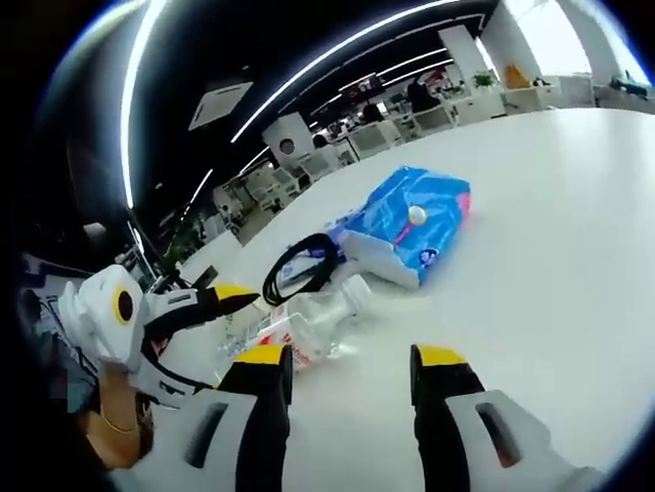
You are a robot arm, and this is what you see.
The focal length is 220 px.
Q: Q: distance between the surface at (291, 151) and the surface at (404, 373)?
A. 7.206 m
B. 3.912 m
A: B
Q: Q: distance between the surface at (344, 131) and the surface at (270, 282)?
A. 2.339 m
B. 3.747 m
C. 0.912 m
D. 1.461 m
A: B
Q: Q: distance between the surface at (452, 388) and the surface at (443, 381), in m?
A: 0.007 m.
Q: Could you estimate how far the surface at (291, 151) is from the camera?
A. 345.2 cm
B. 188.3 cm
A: A
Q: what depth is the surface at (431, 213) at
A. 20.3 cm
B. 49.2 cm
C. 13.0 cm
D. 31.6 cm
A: A
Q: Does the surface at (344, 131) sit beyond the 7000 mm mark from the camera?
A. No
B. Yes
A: A
